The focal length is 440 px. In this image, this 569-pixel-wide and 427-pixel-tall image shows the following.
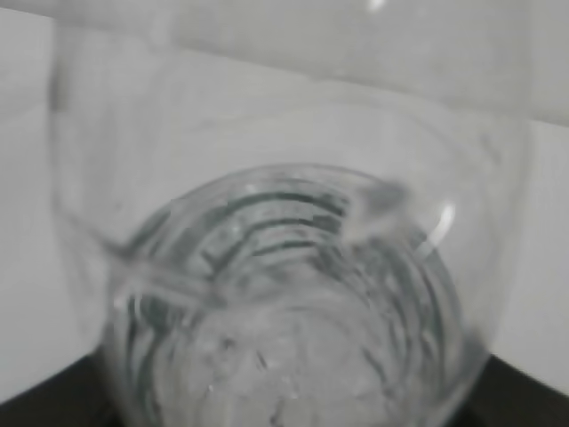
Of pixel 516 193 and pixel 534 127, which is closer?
pixel 516 193

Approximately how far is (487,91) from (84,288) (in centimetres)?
40.1

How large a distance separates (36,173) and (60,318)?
0.477ft

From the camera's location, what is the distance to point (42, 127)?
1.267 ft

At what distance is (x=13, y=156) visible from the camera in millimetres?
352

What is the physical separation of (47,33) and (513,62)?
54.7cm

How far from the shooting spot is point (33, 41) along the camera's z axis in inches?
21.17

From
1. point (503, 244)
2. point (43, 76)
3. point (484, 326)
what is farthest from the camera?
point (43, 76)

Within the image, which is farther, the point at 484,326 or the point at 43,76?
the point at 43,76

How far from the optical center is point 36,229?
0.289 metres

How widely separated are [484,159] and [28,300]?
0.357m

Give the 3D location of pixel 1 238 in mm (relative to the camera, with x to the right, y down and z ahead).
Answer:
(-182, 26, 281)

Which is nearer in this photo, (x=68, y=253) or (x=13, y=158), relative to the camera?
(x=68, y=253)

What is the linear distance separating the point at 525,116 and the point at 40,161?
1.465ft

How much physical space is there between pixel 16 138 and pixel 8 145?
0.037ft

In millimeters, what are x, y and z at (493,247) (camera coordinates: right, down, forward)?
(144, 35, 306)

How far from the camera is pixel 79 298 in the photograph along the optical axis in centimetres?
24.9

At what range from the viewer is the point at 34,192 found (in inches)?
12.52

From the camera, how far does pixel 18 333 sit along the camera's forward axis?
0.230 metres

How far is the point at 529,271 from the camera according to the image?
11.03 inches

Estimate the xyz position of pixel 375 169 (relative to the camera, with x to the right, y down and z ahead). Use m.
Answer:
(0.073, -0.023, 0.360)

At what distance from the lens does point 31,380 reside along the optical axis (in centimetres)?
21.0

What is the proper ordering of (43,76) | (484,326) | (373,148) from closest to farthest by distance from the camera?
(484,326) → (373,148) → (43,76)
